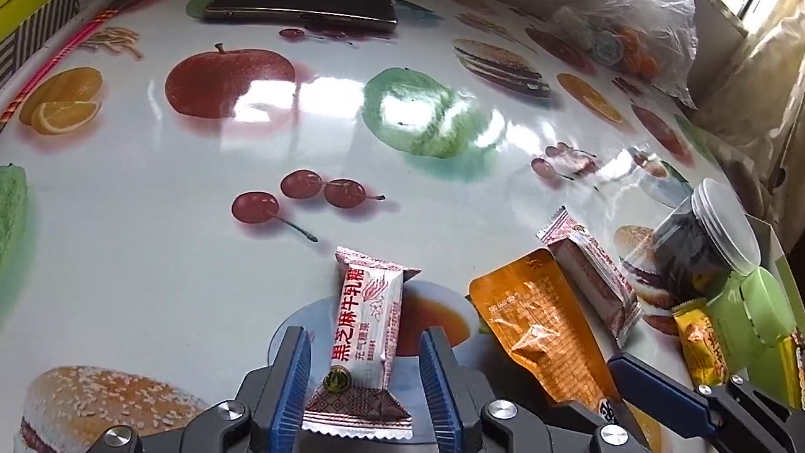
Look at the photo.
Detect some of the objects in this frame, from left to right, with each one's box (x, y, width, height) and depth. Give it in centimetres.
- red white candy packet: [303, 247, 116, 192], 11.2 cm
- orange snack pouch: [469, 249, 150, 165], 14.6 cm
- red white candy packet: [537, 206, 103, 142], 16.3 cm

